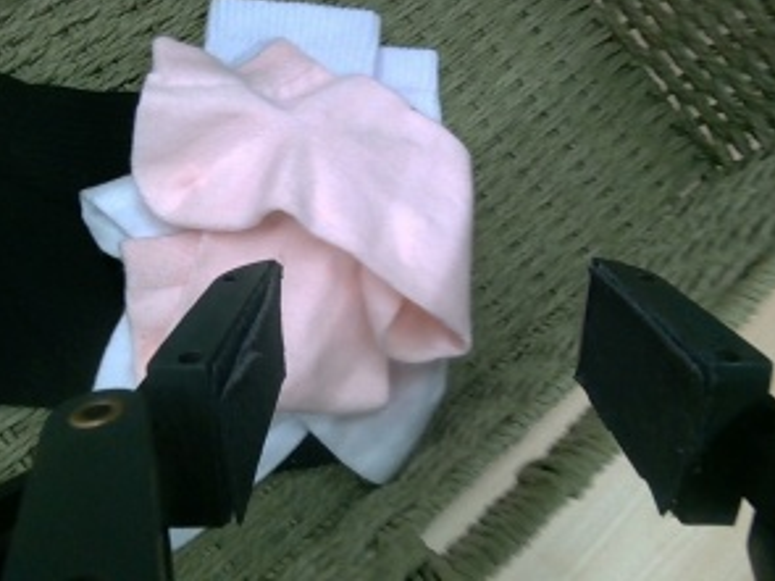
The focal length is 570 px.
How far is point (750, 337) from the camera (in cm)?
27.6
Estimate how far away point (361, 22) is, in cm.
23.3
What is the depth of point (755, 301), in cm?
13.8
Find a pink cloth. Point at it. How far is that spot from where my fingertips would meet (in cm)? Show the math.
Where the fingertips would meet: pixel (427, 303), depth ≈ 11.4 cm
Pink cloth: pixel (290, 164), depth ≈ 18.8 cm
Ahead = object depth − fingertip depth = 18.8 − 11.4 = 7.4 cm
Right of the fingertips ≈ -3.9 cm
Down from the fingertips ≈ -4.1 cm
Total distance = √(ahead² + right² + down²) = √(7.4² + (-3.9)² + (-4.1)²) = 9.3 cm
